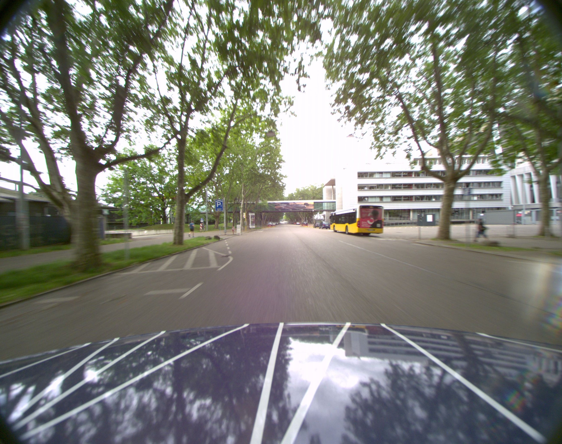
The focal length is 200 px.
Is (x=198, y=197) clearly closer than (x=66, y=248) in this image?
No

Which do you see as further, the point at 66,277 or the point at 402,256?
the point at 402,256

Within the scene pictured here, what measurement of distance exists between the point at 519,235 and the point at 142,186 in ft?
143

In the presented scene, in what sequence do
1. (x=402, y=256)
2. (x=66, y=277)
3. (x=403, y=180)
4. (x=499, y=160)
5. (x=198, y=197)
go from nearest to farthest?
(x=66, y=277) < (x=402, y=256) < (x=499, y=160) < (x=198, y=197) < (x=403, y=180)

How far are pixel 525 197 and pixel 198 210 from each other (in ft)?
258

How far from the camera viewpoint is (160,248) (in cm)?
1242

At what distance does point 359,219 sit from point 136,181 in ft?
123

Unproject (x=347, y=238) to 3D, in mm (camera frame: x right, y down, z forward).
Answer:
(6030, 1328, 18201)

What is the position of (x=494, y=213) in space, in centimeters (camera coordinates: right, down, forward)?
(4303, -212, 3997)

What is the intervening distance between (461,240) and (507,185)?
169 feet

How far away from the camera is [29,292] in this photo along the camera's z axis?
5.59 m

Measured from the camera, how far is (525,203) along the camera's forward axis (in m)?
50.6

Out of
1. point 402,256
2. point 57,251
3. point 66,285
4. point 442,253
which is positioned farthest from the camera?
point 57,251

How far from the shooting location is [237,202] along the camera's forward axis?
202ft

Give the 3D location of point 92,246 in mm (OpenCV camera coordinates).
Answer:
(-7053, 837, 7331)

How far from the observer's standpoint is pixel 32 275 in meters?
6.58

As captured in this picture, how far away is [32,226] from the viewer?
12.2m

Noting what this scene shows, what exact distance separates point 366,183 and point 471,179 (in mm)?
25111

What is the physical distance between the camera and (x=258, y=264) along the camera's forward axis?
793 centimetres

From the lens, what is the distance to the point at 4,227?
36.0 ft

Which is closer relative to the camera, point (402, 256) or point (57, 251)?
point (402, 256)

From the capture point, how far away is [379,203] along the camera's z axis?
1870 inches

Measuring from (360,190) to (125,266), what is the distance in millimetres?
47536
